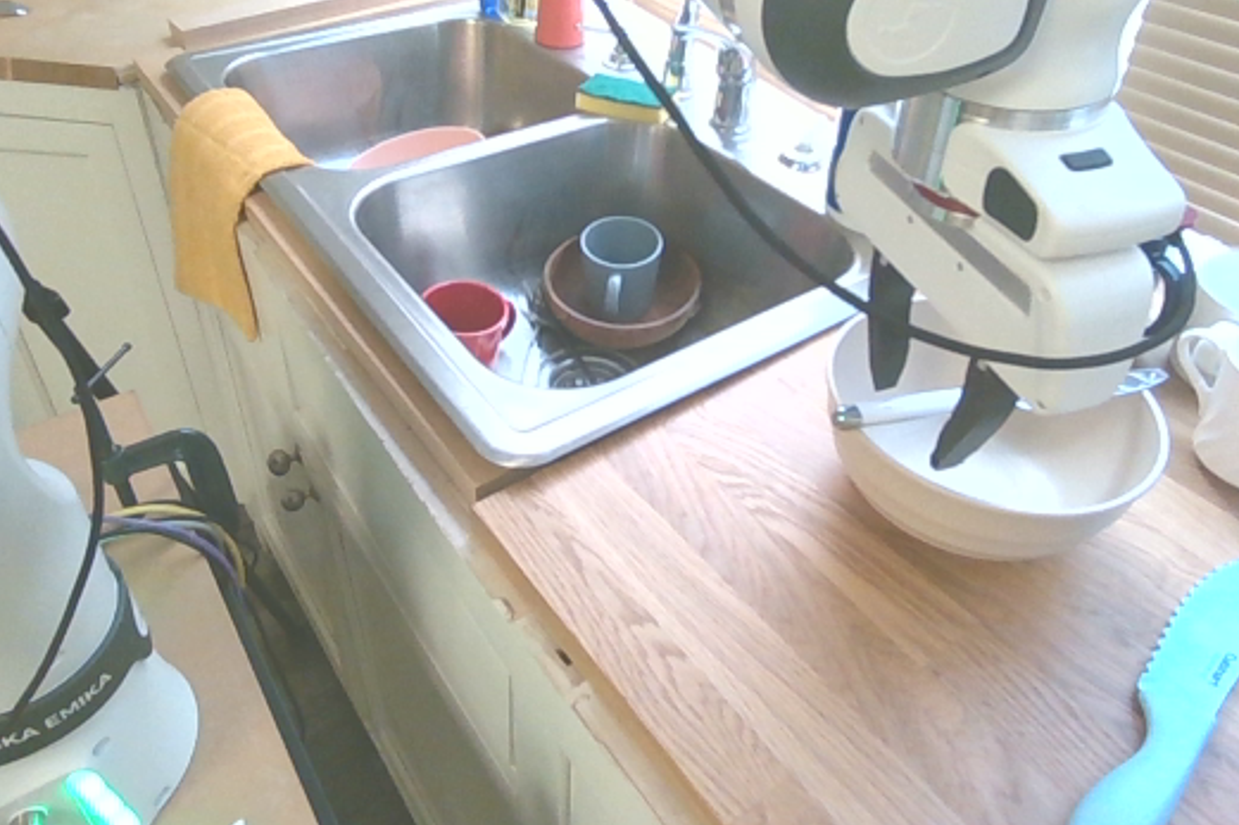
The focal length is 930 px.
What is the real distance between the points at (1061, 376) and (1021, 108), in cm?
11.4
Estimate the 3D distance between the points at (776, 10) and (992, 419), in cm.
25.8
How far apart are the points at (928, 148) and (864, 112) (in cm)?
10.0
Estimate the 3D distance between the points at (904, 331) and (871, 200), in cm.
8.8
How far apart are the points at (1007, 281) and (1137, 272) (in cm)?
5.3
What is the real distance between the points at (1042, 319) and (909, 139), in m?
0.098
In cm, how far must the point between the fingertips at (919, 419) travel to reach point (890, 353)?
4.3
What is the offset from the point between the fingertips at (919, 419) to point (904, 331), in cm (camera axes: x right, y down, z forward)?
-0.5, -5.1, 1.0
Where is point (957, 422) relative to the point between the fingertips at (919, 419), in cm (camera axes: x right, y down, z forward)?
-0.3, -0.6, -5.6
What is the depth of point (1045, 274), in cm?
38.2
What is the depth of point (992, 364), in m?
0.450
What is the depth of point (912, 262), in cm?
49.1
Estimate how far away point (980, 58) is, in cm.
34.5
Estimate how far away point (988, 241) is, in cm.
43.0
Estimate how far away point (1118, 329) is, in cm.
38.5
